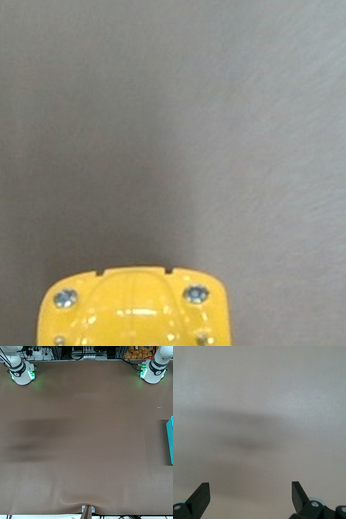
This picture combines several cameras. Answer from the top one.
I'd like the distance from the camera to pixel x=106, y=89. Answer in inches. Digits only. 7.7
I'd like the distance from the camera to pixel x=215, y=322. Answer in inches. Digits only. 5.7
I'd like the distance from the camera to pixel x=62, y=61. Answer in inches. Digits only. 7.8
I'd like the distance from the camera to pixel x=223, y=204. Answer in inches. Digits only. 7.7
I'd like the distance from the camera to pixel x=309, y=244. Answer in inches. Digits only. 7.7
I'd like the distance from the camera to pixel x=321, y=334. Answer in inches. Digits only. 7.7
